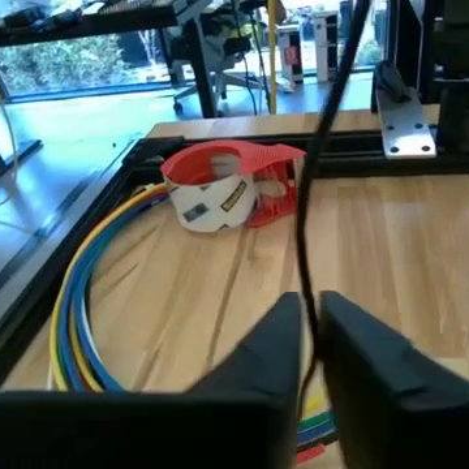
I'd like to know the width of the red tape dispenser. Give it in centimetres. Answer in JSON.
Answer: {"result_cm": 11.4}
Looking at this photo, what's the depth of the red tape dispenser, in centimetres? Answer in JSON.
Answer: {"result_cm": 37.9}
